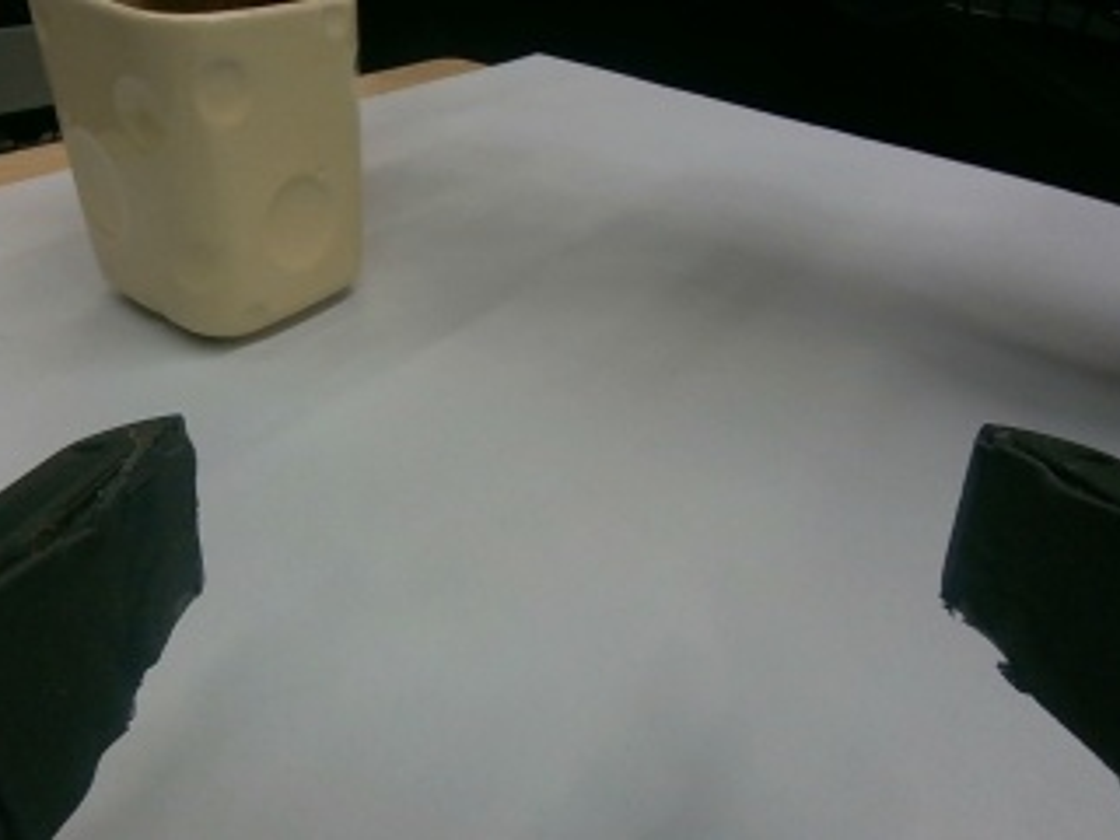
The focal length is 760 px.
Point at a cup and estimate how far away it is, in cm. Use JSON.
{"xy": [204, 85], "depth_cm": 22.1}
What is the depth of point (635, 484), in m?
0.239
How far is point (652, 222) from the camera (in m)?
0.402
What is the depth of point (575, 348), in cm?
29.9
